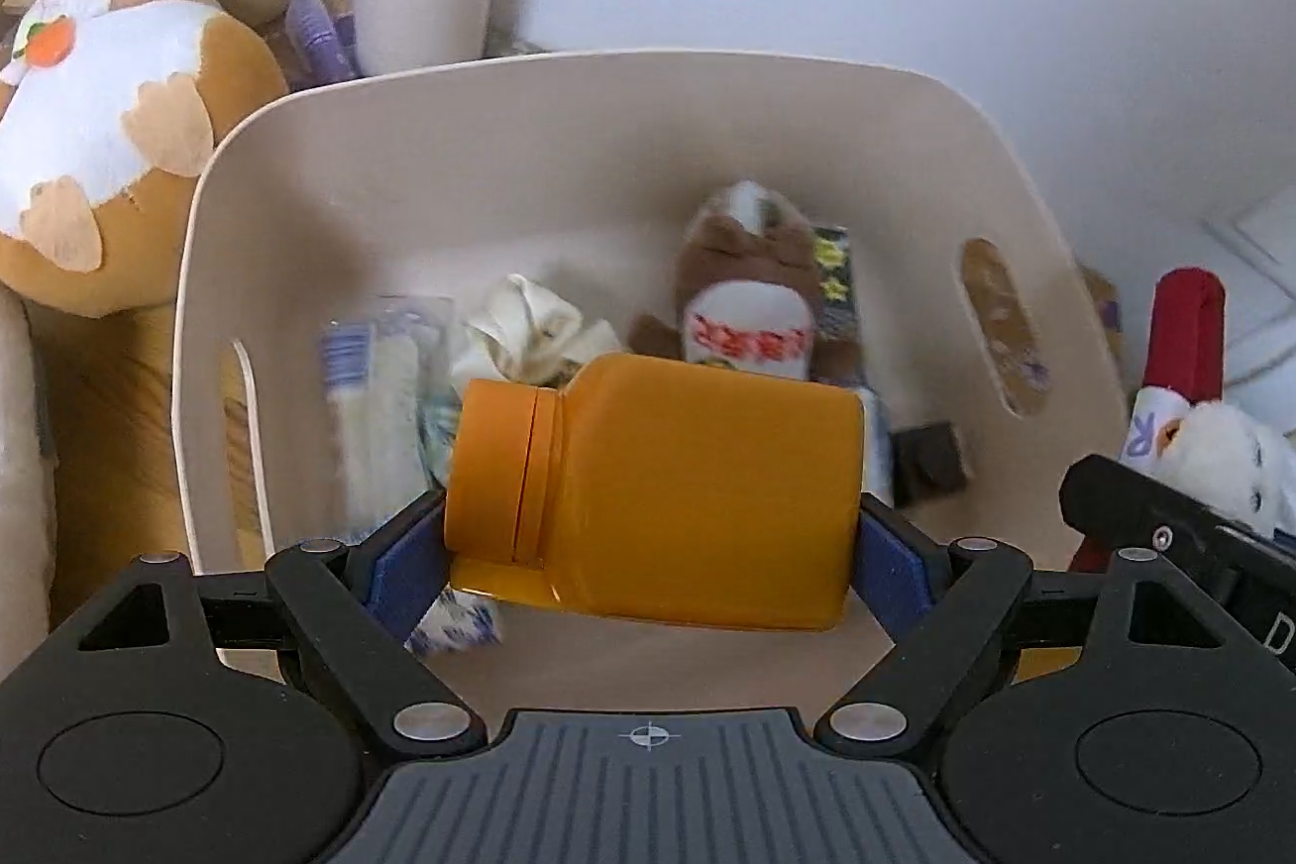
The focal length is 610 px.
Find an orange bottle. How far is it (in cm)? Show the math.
Position in the image: (678, 492)
Edge pixels: (638, 619), (669, 361)
Span in pixels = sqrt((669 - 638)^2 + (619 - 361)^2) = 260 px
True span ≈ 5.2 cm
Distance = focal length * true span / span in pixels = 610 * 5.2 / 260 = 12.2 cm
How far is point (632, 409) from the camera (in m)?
0.119
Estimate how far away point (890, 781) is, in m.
0.046
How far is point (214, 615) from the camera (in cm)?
7.2
